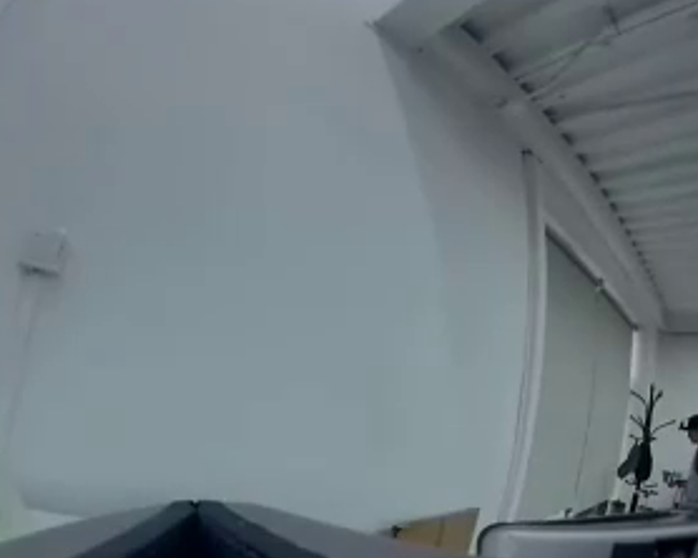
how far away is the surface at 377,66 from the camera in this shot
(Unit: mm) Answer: About 1336 mm.
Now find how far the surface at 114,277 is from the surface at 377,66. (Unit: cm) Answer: My estimate is 117.6 cm.
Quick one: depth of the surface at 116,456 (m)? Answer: Around 0.595 m.
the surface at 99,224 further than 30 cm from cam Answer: Yes
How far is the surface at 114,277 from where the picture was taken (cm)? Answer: 65.0 cm from the camera.
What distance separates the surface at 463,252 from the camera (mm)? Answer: 1488 mm, roughly.
